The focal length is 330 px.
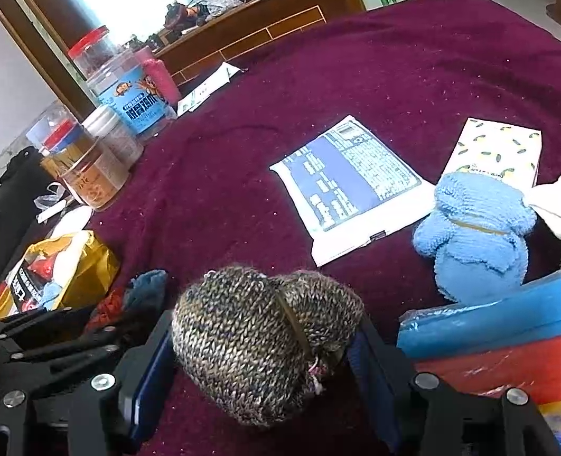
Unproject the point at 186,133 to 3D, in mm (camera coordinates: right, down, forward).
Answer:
(-140, -143, 463)

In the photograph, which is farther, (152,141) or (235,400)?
(152,141)

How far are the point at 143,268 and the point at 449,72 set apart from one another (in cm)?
35.4

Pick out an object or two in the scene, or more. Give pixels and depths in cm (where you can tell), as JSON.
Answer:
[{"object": "patterned box", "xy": [499, 151], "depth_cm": 15.4}, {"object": "light blue knitted roll", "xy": [473, 235]}, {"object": "white-blue packet", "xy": [346, 183], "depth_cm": 20.5}, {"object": "grey-brown knitted roll", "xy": [262, 341], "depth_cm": 9.2}, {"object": "yellow bag", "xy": [77, 267], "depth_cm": 25.5}]

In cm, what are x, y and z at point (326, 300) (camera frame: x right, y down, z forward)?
(1.5, 2.4, 10.4)

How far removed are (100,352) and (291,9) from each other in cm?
117.5

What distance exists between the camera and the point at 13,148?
1.275 meters

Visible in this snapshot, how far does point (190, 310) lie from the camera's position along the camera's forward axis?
10.1cm

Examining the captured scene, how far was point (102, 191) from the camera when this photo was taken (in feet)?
1.349

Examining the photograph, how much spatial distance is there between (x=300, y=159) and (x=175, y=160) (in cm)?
22.8

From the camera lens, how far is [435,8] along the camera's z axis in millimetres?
396

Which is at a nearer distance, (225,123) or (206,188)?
(206,188)

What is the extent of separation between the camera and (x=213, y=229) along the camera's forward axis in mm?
268

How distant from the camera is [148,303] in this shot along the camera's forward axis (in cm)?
21.1

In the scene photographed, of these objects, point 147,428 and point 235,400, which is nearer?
point 147,428

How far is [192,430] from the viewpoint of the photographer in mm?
152

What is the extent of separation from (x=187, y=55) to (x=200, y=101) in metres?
0.781

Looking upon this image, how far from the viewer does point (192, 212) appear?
30.2 cm
